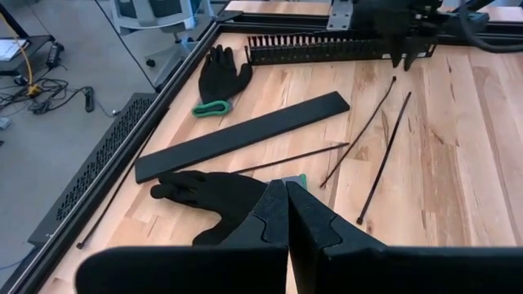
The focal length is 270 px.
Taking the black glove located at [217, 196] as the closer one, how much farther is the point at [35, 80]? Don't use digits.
one thousand nine hundred nineteen millimetres
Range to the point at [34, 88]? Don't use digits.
two thousand one hundred sixty-four millimetres
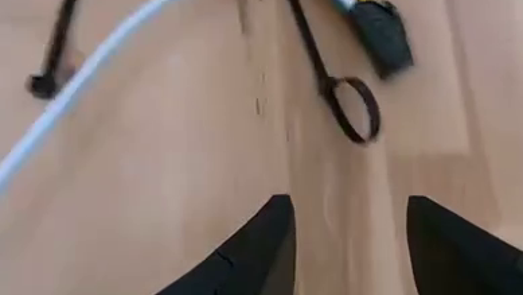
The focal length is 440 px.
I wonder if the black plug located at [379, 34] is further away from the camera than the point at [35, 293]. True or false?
true
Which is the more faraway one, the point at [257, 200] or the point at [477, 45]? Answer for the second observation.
the point at [477, 45]
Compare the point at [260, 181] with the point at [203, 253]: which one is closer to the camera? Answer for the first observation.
the point at [203, 253]
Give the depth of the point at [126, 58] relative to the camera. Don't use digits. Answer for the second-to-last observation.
two thousand three hundred ninety-three millimetres
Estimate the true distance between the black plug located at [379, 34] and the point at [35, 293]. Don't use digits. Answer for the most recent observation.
one hundred sixty-five millimetres
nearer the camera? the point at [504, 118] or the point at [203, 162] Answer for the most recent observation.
the point at [203, 162]
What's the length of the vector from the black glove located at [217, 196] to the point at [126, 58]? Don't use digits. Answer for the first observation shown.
two thousand four hundred ninety-nine millimetres
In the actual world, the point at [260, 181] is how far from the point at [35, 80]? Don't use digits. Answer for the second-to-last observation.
two thousand eight hundred twenty-nine millimetres
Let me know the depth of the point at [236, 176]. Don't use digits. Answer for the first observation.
four hundred eighteen millimetres
